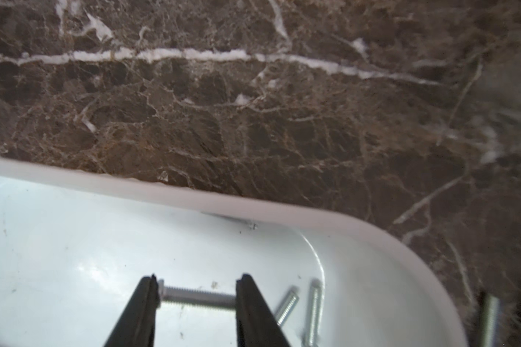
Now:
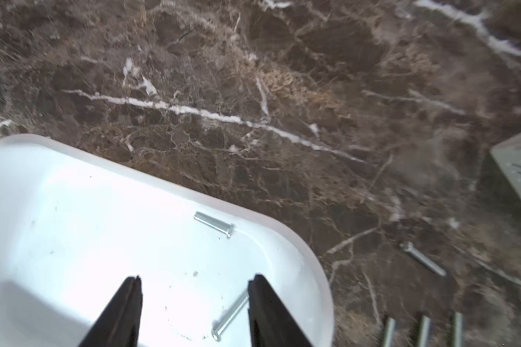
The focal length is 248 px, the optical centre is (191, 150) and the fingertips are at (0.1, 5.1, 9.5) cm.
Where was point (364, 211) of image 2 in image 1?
[443, 156]
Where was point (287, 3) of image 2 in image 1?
out of view
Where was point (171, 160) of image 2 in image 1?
[153, 134]
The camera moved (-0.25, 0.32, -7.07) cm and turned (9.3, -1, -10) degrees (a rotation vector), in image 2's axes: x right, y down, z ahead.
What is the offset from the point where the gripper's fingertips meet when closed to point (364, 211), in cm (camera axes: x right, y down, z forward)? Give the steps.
In image 1: (443, 156)
Lens distortion: small
Corrected for the turn = (443, 156) rotated by (-9.3, 1, 10) degrees = (452, 244)
Parallax in x = 452 - 364 = 88 px
Pixels from centre = 452 - 191 = 261 px
Depth = (focal length × move right - pixels from centre × move ahead) / parallax = (248 × (-0.25) - 261 × (-7.07)) / 88 = (-62 - (-1845.27)) / 88 = 1783.27 / 88 = 20.3 cm
Right of the camera ≈ 14.2 cm
Down from the camera ≈ 4.6 cm
Offset = (right, down, depth) - fingertips = (14.2, 4.6, 20.3) - (0.1, 5.1, 9.5) = (14.1, -0.5, 10.8) cm
Between the fingers? no
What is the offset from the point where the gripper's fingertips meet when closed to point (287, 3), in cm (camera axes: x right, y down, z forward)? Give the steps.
In image 1: out of view, so can't triangulate
Estimated depth ≈ 23.6 cm
Right of the camera ≈ 9.2 cm
Down from the camera ≈ -13.1 cm
Offset = (right, down, depth) - fingertips = (9.2, -13.1, 23.6) - (0.1, 5.1, 9.5) = (9.1, -18.2, 14.1) cm
Between the fingers? no
